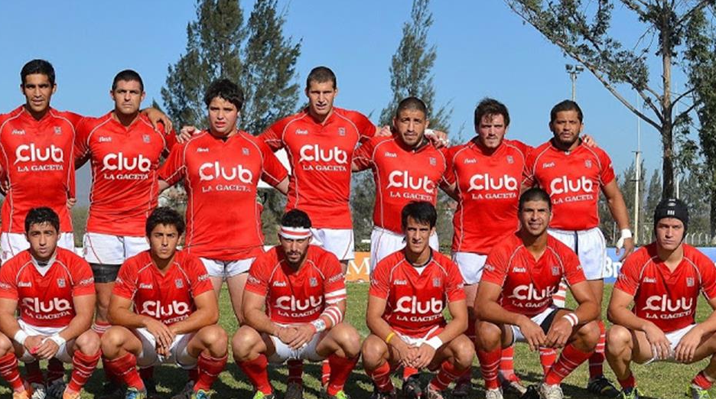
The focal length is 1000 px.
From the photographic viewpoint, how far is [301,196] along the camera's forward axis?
27.1 feet

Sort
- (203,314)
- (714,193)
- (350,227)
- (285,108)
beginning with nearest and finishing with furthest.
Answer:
(203,314) → (350,227) → (714,193) → (285,108)

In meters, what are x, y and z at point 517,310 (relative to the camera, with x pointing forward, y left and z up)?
(7.82, -1.22, -0.85)

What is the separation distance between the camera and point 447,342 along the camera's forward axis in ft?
24.1

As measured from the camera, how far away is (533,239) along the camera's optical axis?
7673 mm

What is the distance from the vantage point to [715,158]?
26353 mm

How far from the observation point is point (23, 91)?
777 cm

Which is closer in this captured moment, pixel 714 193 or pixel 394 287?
pixel 394 287

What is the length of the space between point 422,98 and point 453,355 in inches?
1064

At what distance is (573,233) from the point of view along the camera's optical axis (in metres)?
8.70

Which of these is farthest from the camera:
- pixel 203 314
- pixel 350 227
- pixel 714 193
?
pixel 714 193

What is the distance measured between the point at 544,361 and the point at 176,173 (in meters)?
3.35

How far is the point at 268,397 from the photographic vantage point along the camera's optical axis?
24.1 ft

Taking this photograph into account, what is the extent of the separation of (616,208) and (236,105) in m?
3.47

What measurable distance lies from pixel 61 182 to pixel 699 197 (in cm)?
2531

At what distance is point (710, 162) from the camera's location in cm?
2652

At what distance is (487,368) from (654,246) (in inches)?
62.8

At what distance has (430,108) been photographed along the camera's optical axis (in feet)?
111

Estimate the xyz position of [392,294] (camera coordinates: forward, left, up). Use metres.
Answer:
(7.45, -0.26, -0.70)

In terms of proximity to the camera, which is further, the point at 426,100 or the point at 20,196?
the point at 426,100

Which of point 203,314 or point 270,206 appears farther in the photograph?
point 270,206

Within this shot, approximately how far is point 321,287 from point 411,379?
1182 mm

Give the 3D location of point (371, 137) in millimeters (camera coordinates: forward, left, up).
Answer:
(8508, -113, 521)
